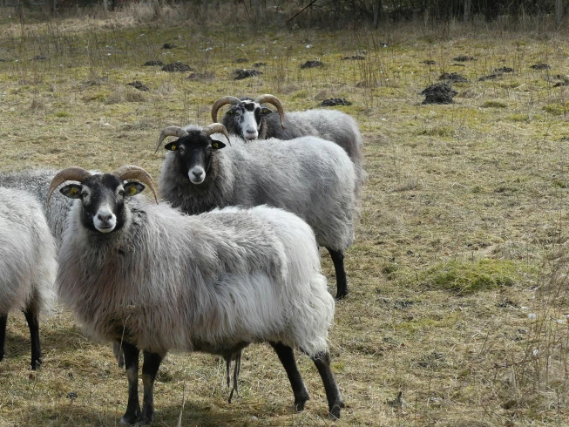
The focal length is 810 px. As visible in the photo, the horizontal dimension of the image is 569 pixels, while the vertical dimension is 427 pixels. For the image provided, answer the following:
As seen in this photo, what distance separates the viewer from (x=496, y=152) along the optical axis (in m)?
12.9

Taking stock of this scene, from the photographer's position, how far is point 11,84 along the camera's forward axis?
18291 millimetres

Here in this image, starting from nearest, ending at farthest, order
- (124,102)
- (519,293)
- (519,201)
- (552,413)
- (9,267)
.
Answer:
(552,413) < (9,267) < (519,293) < (519,201) < (124,102)

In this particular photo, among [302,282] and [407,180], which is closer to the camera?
[302,282]

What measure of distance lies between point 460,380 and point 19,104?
12.8 metres

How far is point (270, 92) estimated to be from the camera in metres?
17.0

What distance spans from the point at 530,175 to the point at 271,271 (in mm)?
6877

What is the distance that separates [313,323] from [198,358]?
5.22ft

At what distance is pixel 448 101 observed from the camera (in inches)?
626

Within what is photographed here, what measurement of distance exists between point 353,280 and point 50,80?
12071 millimetres

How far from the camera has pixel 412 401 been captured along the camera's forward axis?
6.05 meters

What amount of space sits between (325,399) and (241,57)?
15.6m

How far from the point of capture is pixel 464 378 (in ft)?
20.8

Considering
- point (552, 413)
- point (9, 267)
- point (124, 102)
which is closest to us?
point (552, 413)

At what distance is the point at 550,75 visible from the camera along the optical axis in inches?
680

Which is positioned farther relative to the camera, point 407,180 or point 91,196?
point 407,180

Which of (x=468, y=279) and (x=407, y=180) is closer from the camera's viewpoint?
(x=468, y=279)

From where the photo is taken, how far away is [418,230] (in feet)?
33.0

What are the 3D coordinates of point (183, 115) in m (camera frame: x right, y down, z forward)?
(-1.94, -1.88, 15.47)

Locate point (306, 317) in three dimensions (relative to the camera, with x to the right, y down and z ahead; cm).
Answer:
(16, 77, 596)

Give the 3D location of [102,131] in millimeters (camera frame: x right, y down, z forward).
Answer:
(-3305, -1494, 14597)

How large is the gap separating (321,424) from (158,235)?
179cm

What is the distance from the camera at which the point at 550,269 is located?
8359mm
